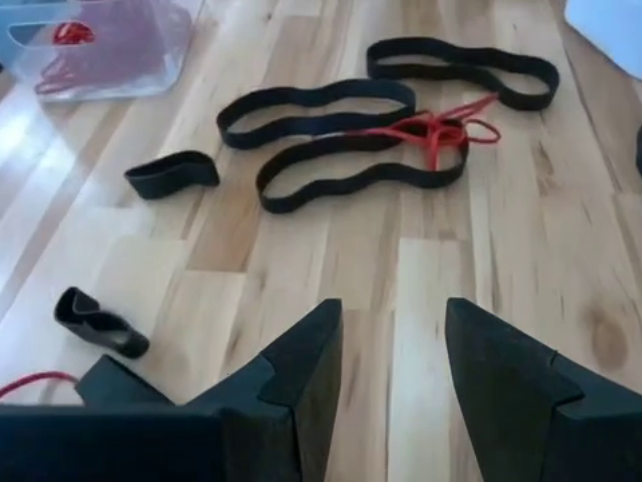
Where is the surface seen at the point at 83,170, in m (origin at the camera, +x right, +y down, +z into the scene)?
(-0.169, -0.050, 0.325)

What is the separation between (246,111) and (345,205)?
4.75 inches

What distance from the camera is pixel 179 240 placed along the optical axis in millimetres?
278

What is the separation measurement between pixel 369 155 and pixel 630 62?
0.220 meters

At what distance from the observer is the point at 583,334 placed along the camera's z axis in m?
0.211

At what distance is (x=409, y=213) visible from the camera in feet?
0.882

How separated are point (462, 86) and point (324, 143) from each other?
0.126 metres

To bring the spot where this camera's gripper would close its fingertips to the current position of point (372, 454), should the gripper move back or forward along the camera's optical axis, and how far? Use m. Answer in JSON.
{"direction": "forward", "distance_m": 0.085}

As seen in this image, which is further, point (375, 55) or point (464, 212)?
point (375, 55)

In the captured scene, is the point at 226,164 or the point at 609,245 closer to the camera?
the point at 609,245

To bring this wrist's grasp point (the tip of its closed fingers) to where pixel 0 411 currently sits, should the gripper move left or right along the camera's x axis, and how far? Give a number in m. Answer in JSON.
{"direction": "left", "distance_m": 0.046}

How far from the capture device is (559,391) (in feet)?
0.191

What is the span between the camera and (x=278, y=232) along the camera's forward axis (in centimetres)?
27.3

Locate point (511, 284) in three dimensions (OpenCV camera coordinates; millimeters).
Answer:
(106, 24, 232)

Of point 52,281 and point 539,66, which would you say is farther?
point 539,66

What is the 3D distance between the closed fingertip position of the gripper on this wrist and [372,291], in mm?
134

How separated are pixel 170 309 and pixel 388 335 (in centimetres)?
12.2

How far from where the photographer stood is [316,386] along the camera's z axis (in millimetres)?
69

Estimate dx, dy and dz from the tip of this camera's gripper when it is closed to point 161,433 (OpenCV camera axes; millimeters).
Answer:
(-33, -4, -72)

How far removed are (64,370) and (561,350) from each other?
25.7 cm

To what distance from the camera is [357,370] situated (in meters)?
0.217

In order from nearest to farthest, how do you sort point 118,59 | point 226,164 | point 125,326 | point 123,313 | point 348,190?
point 125,326 < point 123,313 < point 348,190 < point 226,164 < point 118,59

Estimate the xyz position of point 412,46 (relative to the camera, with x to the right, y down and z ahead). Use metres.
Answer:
(0.077, -0.163, 0.358)

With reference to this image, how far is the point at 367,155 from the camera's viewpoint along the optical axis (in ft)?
0.988

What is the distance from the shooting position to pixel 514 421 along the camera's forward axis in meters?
0.068

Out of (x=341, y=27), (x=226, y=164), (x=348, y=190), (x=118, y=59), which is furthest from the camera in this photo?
(x=341, y=27)

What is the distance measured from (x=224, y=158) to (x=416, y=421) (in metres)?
0.217
